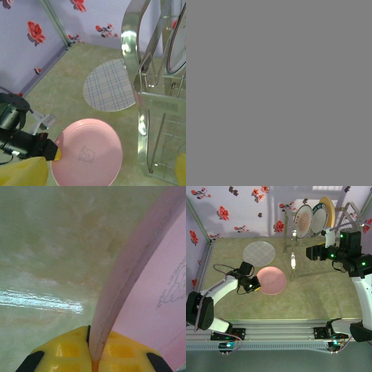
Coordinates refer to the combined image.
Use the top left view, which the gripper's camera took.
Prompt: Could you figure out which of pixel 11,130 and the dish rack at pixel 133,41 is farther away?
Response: pixel 11,130

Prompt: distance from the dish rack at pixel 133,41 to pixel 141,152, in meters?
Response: 0.241 meters

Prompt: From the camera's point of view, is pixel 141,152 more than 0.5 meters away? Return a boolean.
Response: false

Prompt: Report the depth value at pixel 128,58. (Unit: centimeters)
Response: 20.9 centimeters

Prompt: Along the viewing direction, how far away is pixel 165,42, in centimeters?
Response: 39.2 centimeters

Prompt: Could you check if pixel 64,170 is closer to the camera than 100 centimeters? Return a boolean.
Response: true

